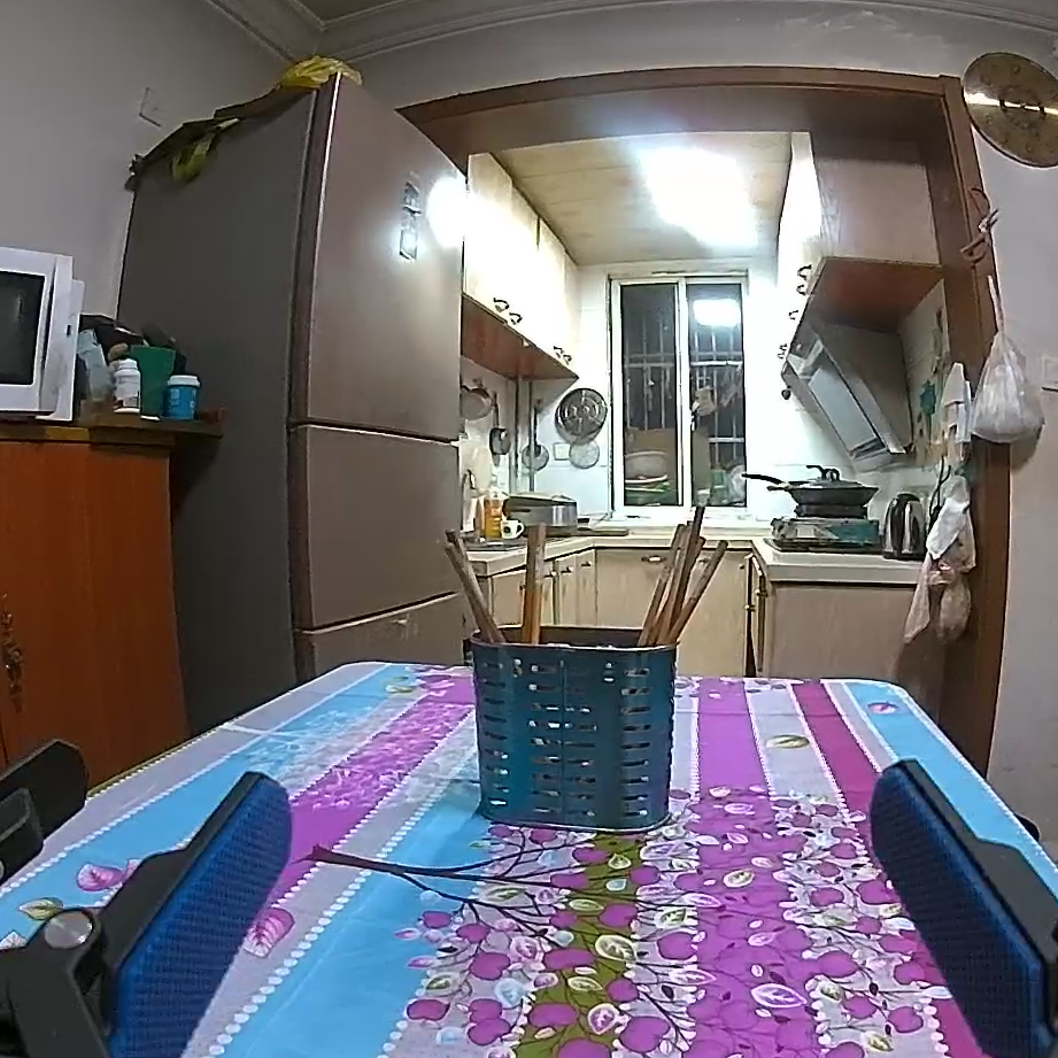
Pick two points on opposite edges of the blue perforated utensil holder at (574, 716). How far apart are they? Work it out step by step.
True size ≈ 14.1 cm
Opposite edges: (477, 729), (671, 729)
Size in the image = 671 − 477 = 194 px
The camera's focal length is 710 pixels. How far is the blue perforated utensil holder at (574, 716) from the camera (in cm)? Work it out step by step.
Depth = focal length × true size / size in the image = 710 × 14.1 / 194 = 51.6 cm
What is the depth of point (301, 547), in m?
1.108
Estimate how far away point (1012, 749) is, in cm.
149.4
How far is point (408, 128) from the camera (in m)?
1.245
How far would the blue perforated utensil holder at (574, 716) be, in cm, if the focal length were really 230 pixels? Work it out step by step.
Depth = focal length × true size / size in the image = 230 × 14.1 / 194 = 16.7 cm
